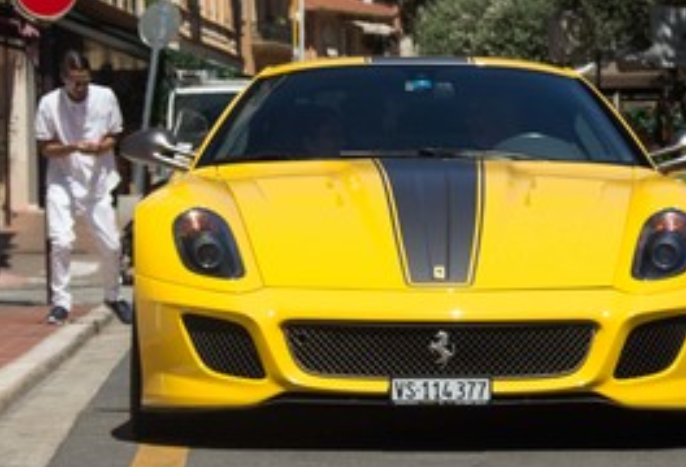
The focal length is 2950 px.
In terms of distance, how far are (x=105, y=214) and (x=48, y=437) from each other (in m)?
8.98

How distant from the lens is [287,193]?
1012cm

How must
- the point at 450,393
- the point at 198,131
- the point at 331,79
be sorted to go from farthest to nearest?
the point at 198,131 > the point at 331,79 > the point at 450,393

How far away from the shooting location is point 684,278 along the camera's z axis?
9.79 meters

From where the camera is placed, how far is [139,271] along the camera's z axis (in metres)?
10.0

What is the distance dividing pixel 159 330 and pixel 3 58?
4182 cm

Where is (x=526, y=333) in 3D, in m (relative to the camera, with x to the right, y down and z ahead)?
(0.59, 0.32, 9.49)

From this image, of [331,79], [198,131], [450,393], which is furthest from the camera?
[198,131]

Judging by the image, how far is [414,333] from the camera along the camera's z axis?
9.45m

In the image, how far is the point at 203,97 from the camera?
32.1 metres

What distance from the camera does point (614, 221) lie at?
988 centimetres

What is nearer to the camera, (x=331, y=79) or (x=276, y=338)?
(x=276, y=338)

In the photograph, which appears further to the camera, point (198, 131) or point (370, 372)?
point (198, 131)

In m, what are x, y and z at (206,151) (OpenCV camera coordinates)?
(-0.51, -0.31, 11.06)

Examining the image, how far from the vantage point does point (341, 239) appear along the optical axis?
31.8 ft

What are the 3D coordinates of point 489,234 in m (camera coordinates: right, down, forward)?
(0.48, 0.00, 9.75)

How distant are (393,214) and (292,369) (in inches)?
27.4

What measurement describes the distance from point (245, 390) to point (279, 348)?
0.21m

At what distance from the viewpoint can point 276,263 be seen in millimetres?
9672

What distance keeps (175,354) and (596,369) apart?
139 centimetres

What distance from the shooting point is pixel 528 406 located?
10356 millimetres

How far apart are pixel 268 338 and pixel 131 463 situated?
0.61 meters
